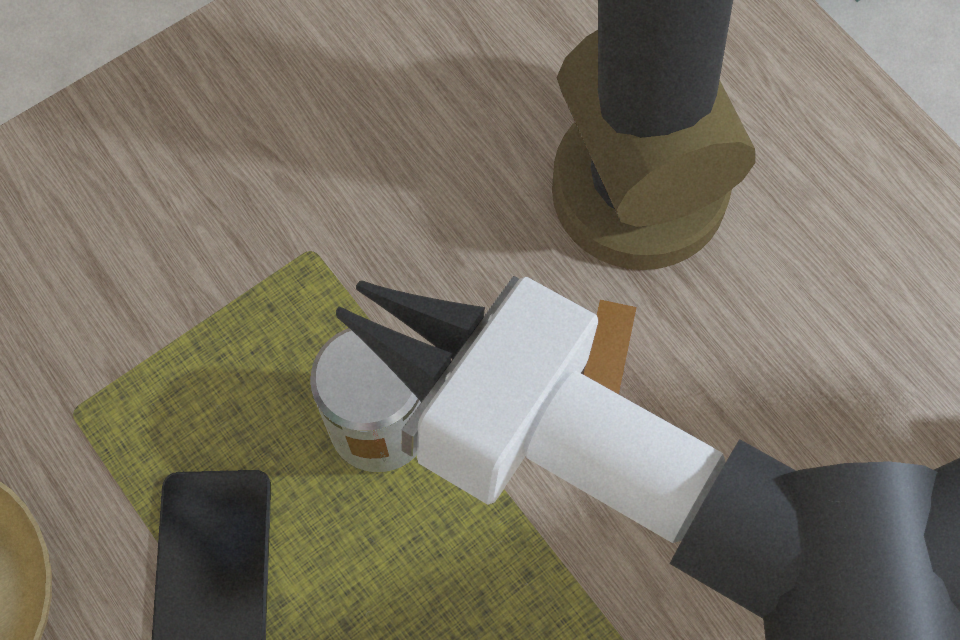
Query: How far away from the viewer does the can at pixel (361, 403) sit?
1) 34 inches 2) 65 inches
Result: 1
Query: How far back from the lens is the block at pixel (610, 344)?
1) 37 inches 2) 60 inches
Result: 1
Query: What's the depth to point (349, 231)?
1) 112 inches 2) 67 inches 3) 40 inches
Result: 3
Query: Please tell me the depth of point (5, 174) as seen from the camera.
1) 71 inches 2) 41 inches 3) 24 inches 4) 14 inches
Result: 2
Query: What depth does the camera see point (878, 434) at?
1) 38 inches 2) 68 inches
Result: 1
Query: Is point (708, 186) in excess of 70 inches from the lens?
1) Yes 2) No
Result: 2
Query: Give the 3D distance separating the can at pixel (361, 403) and point (878, 434).
1) 9 inches 2) 15 inches 3) 5 inches
Result: 2
